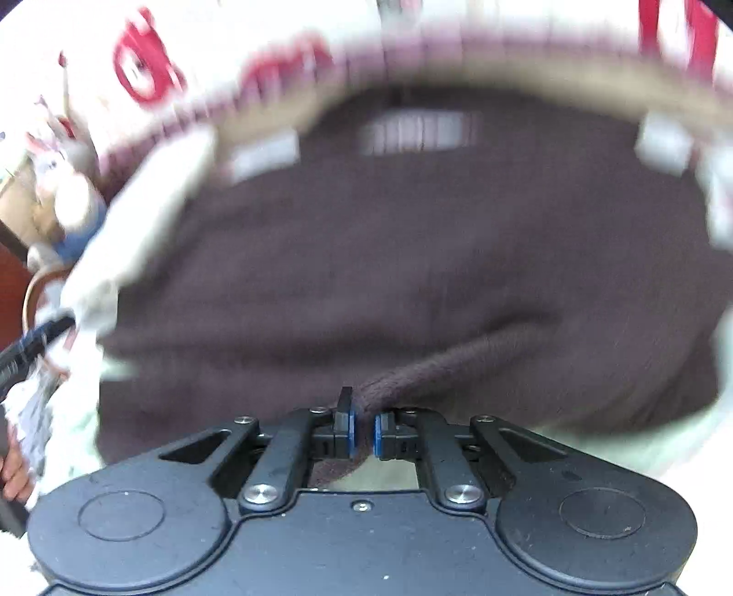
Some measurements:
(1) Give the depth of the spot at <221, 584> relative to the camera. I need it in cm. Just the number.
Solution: 3.6
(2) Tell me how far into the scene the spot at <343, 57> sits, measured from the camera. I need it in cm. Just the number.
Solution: 41.8
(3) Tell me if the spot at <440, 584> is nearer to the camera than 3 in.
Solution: Yes.
